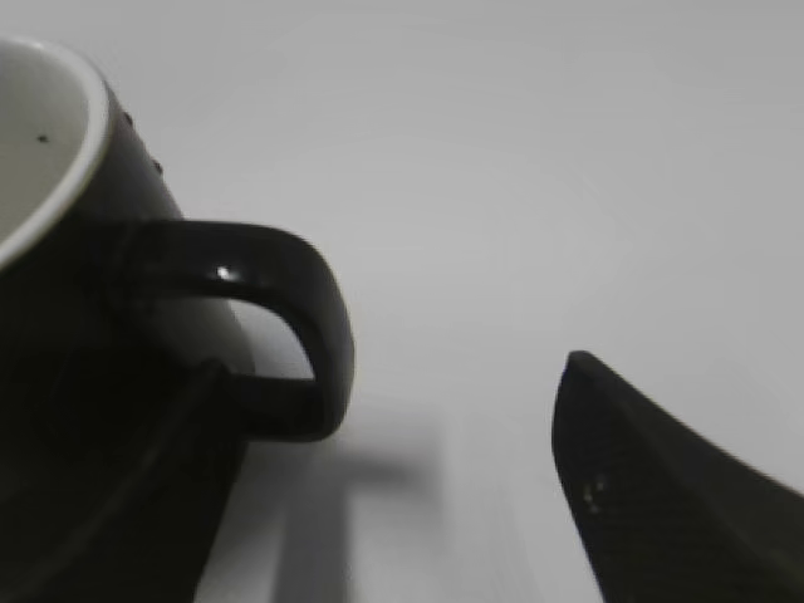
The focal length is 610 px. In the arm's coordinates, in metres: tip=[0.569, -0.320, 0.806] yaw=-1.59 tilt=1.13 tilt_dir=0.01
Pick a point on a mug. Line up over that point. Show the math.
Mug: pixel (116, 285)
Going straight down, the gripper lands at: (406, 474)
Error right in the picture ≈ -0.039 m
Error up in the picture ≈ -0.001 m
Picture right, in the arm's axes = (cos(yaw), sin(yaw)) = (cos(-1.59), sin(-1.59)) = (-0.019, -1.000)
Picture up, in the arm's axes = (-sin(yaw), cos(yaw)) = (1.000, -0.019)
Move = error right × picture right + error up × picture up = -0.039 × (-0.019, -1.000) + (-0.001) × (1.000, -0.019) = (0.000, 0.039) m
New position = tip + move = (0.569, -0.320) + (0.000, 0.039) = (0.569, -0.281) m
Length of the move = √(0.000² + 0.039²) = 0.039 m
Already lined up (within 0.02 m)? 0.039 ≥ 0.02, so no
